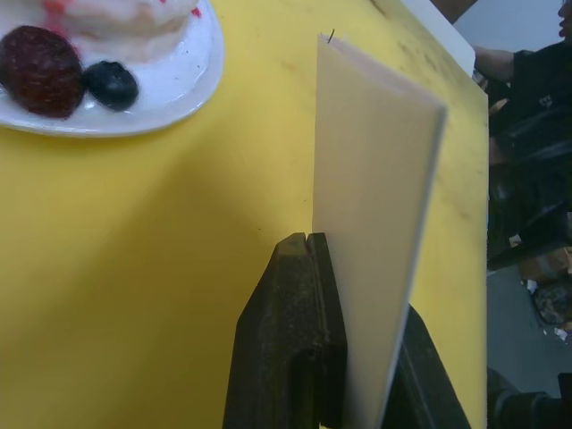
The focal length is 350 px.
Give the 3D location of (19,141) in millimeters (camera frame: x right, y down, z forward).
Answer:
(-75, -19, 99)

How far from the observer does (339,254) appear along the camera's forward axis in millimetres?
67

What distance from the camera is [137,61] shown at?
11.4 centimetres

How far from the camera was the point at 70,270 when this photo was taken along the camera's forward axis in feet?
0.301

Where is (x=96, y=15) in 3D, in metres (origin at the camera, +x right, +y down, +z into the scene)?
(-0.052, -0.053, 0.097)

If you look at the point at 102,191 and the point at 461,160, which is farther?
the point at 461,160

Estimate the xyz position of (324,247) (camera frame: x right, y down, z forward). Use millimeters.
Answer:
(8, 8, 76)

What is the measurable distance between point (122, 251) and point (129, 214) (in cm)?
1.2

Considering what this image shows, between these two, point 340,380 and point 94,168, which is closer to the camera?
point 340,380

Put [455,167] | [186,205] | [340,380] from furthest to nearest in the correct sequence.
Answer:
[455,167]
[186,205]
[340,380]

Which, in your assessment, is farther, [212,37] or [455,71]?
[455,71]

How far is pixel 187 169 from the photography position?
12.7 centimetres

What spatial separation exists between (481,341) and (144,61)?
0.197m

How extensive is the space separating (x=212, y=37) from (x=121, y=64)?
52 millimetres

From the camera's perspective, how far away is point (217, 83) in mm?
134

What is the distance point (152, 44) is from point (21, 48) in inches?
1.57

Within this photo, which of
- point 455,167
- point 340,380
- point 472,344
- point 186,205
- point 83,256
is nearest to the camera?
point 340,380

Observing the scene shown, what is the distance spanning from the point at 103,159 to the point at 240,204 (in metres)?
0.048

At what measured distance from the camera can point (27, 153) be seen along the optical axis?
9.9cm

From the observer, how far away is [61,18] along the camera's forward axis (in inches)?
3.63

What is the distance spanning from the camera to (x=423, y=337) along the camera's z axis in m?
0.061

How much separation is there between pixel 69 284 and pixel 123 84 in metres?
0.058

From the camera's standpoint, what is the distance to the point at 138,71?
0.115 m
